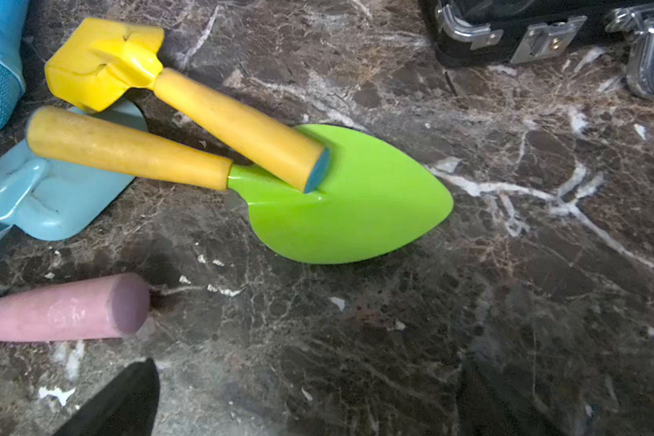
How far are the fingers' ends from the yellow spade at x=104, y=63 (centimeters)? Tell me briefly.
Looks like 19.0 centimeters.

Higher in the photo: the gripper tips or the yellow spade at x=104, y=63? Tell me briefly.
The yellow spade at x=104, y=63 is higher in the photo.

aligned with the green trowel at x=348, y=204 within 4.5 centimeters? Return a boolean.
True

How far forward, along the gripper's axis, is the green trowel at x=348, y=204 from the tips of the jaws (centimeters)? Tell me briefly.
Around 9.2 centimeters forward.

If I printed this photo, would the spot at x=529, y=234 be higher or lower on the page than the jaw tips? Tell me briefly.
The spot at x=529, y=234 is higher in the photo.

